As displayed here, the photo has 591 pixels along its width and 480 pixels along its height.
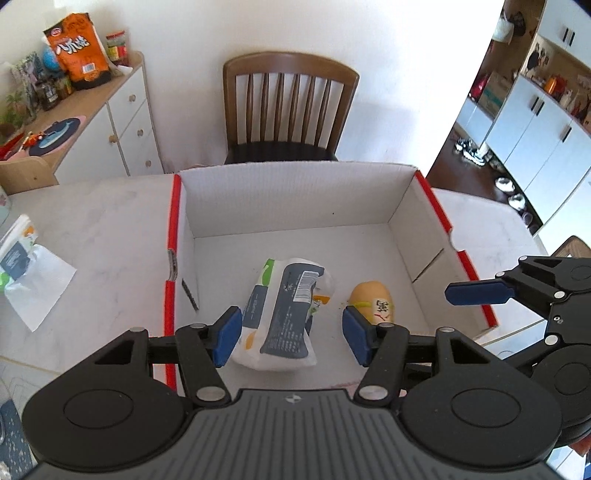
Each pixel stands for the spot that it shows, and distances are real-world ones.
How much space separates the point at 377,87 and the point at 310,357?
3.348ft

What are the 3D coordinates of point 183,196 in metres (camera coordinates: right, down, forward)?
(-0.106, -0.048, 0.252)

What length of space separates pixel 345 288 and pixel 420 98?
39.56 inches

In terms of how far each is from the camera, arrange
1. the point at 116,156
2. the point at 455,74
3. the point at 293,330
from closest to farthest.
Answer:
the point at 293,330 → the point at 116,156 → the point at 455,74

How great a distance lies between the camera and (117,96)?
1.854ft

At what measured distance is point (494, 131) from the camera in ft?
6.076

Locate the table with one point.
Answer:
[103, 229]

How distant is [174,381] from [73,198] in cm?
38.6

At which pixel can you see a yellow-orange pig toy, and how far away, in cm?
(373, 299), 26.5 cm

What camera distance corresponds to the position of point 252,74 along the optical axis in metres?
0.791

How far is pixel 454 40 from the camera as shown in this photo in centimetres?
69.1

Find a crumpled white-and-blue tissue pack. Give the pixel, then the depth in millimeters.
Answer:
(284, 314), 238 millimeters

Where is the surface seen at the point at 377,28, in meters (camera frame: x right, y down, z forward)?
(0.291, -0.739, 0.688)

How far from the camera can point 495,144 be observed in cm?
187.5

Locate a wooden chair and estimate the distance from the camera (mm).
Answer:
[288, 107], 922 mm

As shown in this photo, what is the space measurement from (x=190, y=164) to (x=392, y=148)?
0.904 meters

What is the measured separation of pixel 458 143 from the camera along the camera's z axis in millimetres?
2097

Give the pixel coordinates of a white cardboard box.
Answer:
(296, 207)

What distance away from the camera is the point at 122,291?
0.924 ft

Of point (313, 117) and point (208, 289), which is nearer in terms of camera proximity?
point (208, 289)

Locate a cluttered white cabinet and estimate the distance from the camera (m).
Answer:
[122, 122], 0.630 m

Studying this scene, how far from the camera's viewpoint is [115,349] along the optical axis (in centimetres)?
7.6

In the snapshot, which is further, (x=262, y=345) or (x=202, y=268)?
(x=202, y=268)
